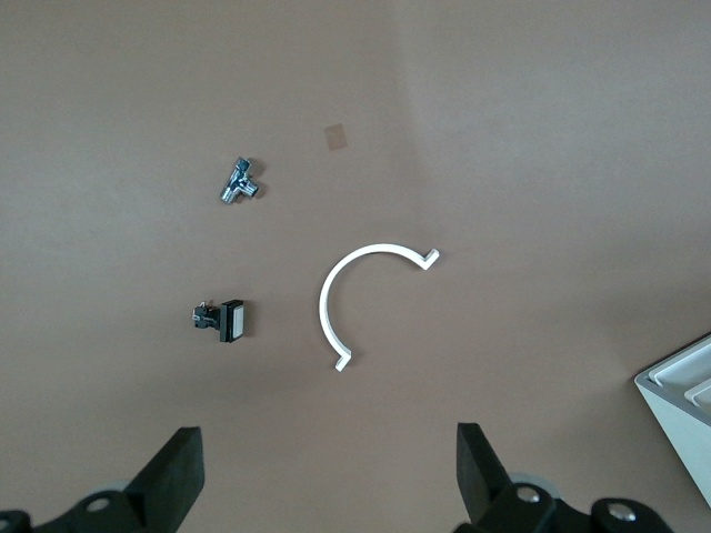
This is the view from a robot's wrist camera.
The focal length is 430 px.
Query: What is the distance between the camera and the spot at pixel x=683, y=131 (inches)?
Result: Approx. 20.6 inches.
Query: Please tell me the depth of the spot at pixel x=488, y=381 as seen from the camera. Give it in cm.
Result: Approx. 57.1 centimeters.
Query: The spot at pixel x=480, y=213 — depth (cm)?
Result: Approx. 54.3 centimeters.
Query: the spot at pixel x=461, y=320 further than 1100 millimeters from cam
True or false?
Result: False.
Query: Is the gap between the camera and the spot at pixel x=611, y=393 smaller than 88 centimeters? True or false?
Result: True.
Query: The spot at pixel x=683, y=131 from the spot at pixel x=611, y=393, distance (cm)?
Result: Approx. 34.3 centimeters.
